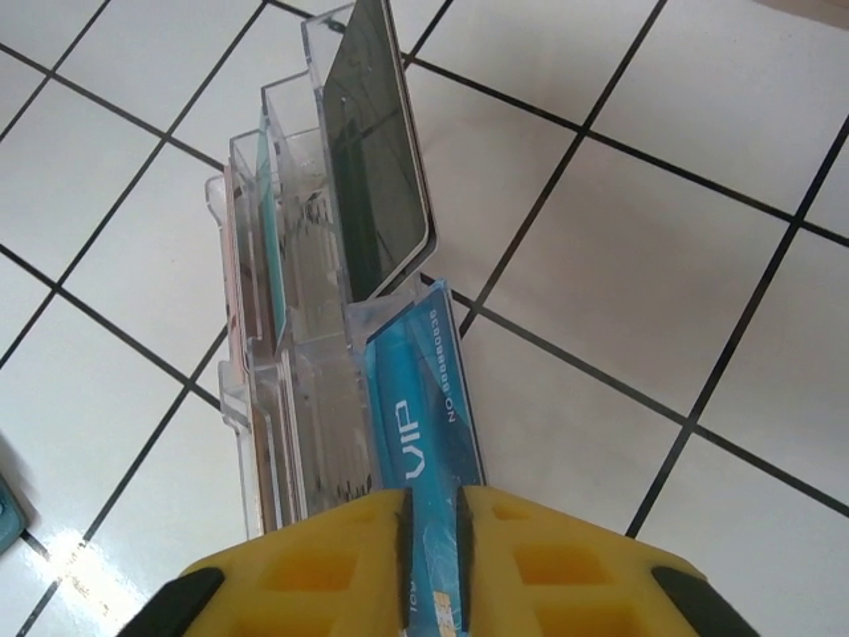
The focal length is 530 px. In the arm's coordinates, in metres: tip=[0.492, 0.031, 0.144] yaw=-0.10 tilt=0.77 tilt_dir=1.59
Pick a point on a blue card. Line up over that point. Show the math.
Blue card: pixel (422, 398)
Spot straight below the gripper: (452, 509)
Offset right in the picture ≈ -0.007 m
Offset up in the picture ≈ 0.026 m
Picture right, in the arm's axes = (cos(yaw), sin(yaw)) = (cos(-0.10), sin(-0.10)) = (0.995, -0.100)
Picture up, in the arm's axes = (-sin(yaw), cos(yaw)) = (0.100, 0.995)
Move = offset right × picture right + offset up × picture up = -0.007 × (0.995, -0.100) + 0.026 × (0.100, 0.995) = (-0.004, 0.027) m
Goal = tip + move = (0.492, 0.031) + (-0.004, 0.027) = (0.488, 0.058) m
Distance to move = √((-0.004)² + 0.027²) = 0.027 m
Lined up before moving (within 0.02 m)? 0.027 ≥ 0.02, so no
